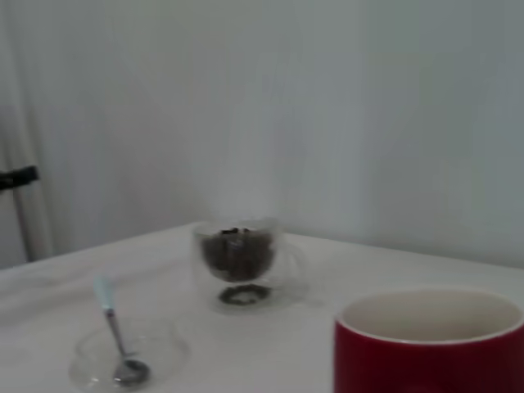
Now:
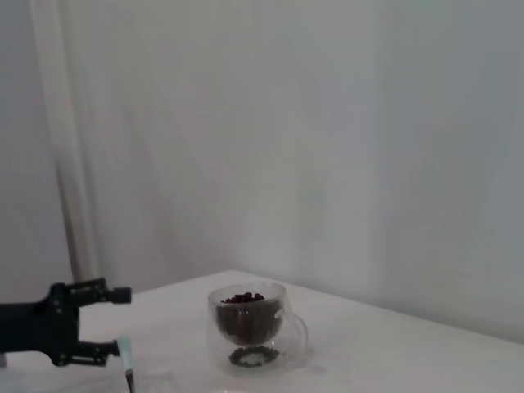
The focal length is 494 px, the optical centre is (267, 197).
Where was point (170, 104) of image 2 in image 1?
[131, 44]
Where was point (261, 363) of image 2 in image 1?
[255, 300]
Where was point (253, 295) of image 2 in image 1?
[240, 230]
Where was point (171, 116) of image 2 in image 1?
[133, 58]
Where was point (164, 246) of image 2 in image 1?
[129, 203]
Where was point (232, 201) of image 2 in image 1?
[205, 146]
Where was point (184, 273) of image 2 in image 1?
[152, 230]
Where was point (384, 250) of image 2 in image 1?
[374, 185]
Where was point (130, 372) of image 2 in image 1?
[111, 311]
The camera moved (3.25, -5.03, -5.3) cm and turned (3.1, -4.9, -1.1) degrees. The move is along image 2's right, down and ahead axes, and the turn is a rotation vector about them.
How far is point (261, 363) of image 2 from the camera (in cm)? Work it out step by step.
In image 1: (255, 300)
Lens distortion: small
Corrected for the turn = (255, 300) rotated by (-3.1, 4.9, 1.1) degrees = (295, 329)
Parallax in x = 295 - 261 = 34 px
Pixels from centre = 295 - 267 = 28 px
Depth = (focal length * move right - pixels from centre * move ahead) / parallax = (494 * 3.25 - 28 * (-5.3)) / 34 = (1605.5 - (-148.4)) / 34 = 1753.9 / 34 = 51.6 cm
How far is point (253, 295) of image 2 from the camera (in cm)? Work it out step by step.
In image 1: (240, 230)
Lens distortion: small
Corrected for the turn = (240, 230) rotated by (-3.1, 4.9, 1.1) degrees = (281, 257)
Parallax in y = 257 - 295 = -38 px
Pixels from centre = 257 - 197 = 60 px
Depth = (focal length * move down - pixels from centre * move ahead) / parallax = (494 * (-5.03) - 60 * (-5.3)) / (-38) = (-2484.82 - (-318)) / (-38) = -2166.82 / (-38) = 57.0 cm
